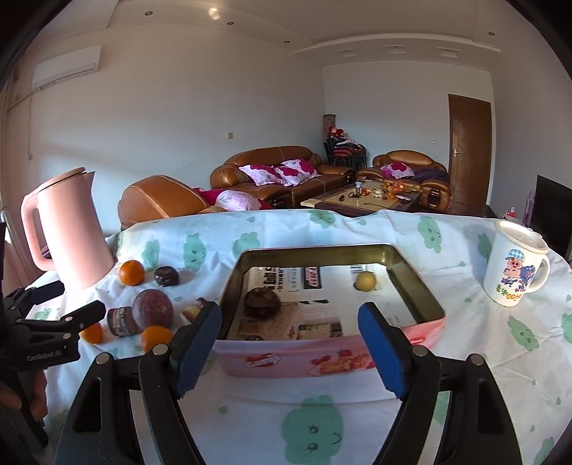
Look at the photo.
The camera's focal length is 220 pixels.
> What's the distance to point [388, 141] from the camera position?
359.5 cm
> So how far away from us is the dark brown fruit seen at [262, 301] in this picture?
22.6 cm
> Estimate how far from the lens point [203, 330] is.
8.2 cm
